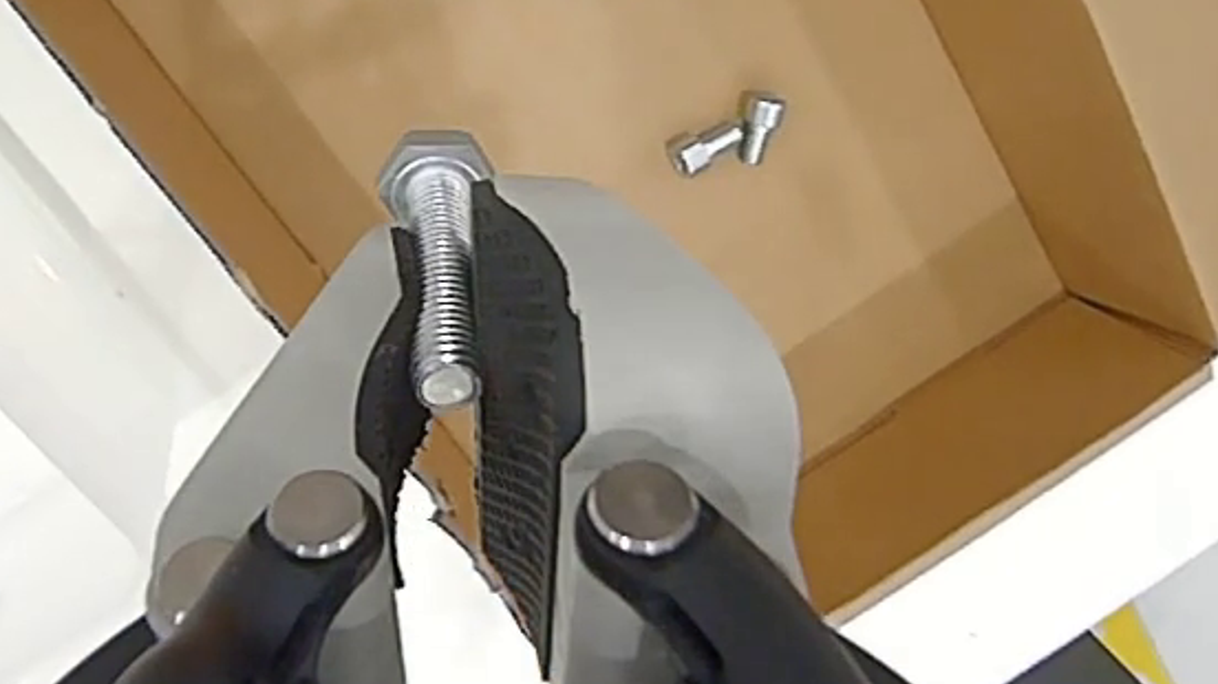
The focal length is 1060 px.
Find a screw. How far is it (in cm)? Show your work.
Pixel: (731, 137)
Endpoints: (683, 174), (784, 108)
Size in the image = √((784 - 683)² + (174 - 108)²) = 121 px
Real size ≈ 3.7 cm
Distance = focal length · real size / size in the image = 1060 · 3.7 / 121 = 32.4 cm
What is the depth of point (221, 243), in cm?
26.2
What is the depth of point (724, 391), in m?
0.102
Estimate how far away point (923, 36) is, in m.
0.331
